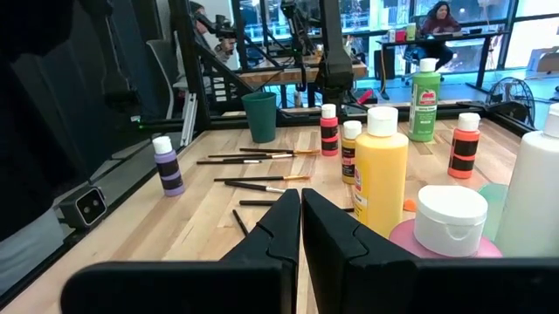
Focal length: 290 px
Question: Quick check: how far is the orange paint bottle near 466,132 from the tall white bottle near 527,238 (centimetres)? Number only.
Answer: 21.0

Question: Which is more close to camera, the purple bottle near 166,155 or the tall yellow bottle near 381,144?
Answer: tall yellow bottle

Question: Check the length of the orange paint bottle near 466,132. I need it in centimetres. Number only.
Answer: 10.3

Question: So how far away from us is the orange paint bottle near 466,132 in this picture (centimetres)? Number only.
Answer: 42.0

